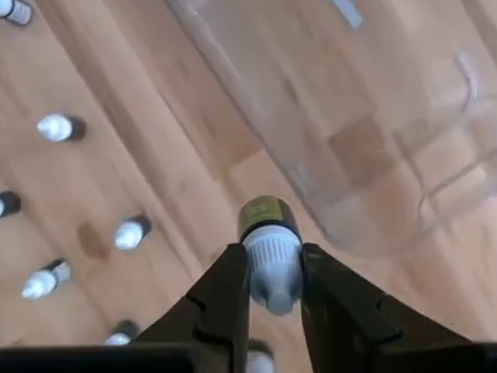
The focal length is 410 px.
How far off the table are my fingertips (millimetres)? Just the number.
200
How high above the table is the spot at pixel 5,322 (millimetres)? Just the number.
0
